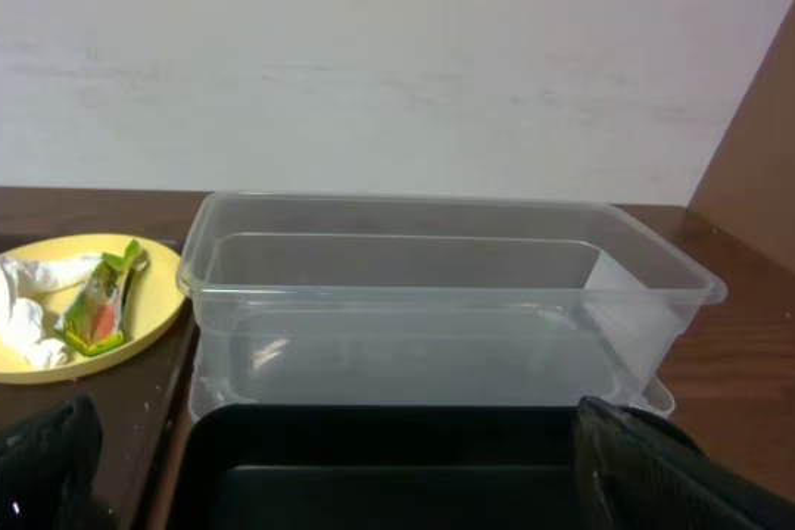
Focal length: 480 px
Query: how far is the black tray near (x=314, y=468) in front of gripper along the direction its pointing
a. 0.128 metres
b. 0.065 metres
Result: a. 0.128 metres
